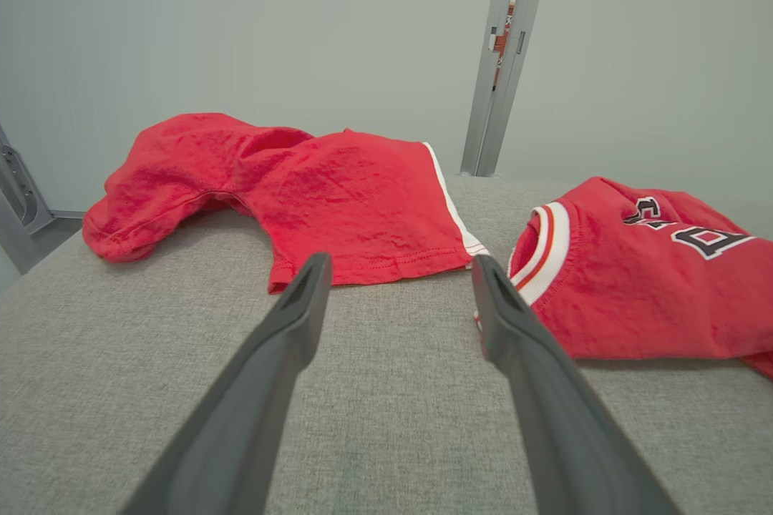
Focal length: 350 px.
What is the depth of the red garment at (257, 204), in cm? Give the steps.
Physical size ≈ 28.4 cm
Edges: (105, 186), (466, 230)
Apparent size = √((466 − 105)² + (230 − 186)²) = 364 px
Distance = focal length × physical size ÷ apparent size = 350 × 28.4 ÷ 364 = 27.3 cm
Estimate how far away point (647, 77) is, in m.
0.604
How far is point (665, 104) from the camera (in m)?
0.629
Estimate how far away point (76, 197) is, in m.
0.797
